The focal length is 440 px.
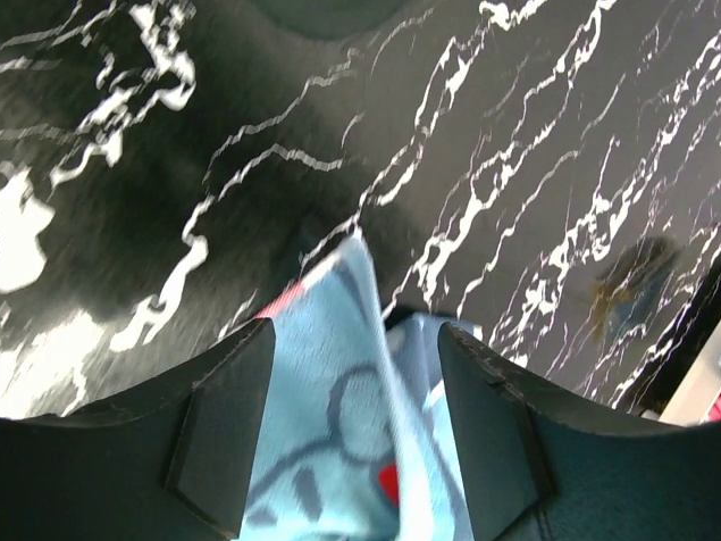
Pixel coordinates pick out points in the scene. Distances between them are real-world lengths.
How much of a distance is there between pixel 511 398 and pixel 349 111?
0.480 feet

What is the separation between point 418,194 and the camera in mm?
225

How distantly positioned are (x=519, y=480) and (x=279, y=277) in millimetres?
142

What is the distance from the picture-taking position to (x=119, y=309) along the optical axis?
0.542 feet

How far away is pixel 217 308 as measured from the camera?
186 millimetres

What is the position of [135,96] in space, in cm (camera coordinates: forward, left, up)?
(14.8, 7.5, 5.8)

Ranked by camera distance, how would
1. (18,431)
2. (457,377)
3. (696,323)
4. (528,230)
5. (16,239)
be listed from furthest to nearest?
(696,323) → (528,230) → (16,239) → (457,377) → (18,431)

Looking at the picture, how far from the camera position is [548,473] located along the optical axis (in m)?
0.06

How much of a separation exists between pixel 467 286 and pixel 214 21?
0.19m

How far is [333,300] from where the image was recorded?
0.683ft

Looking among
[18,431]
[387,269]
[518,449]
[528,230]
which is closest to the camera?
[18,431]

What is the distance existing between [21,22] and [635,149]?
0.35 meters

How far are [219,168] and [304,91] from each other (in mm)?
46

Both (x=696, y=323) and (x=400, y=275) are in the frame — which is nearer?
(x=400, y=275)

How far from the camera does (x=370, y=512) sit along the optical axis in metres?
0.20

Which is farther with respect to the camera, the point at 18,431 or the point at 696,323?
the point at 696,323

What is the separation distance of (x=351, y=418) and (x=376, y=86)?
150 mm

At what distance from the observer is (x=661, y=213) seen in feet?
1.21

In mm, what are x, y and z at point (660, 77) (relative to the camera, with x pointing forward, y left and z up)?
(309, -211, 135)

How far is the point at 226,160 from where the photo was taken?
0.17 metres

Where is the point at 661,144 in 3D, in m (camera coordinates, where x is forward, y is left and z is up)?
(0.336, -0.231, 0.096)

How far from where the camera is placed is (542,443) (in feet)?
0.21

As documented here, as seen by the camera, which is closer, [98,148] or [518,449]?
[518,449]
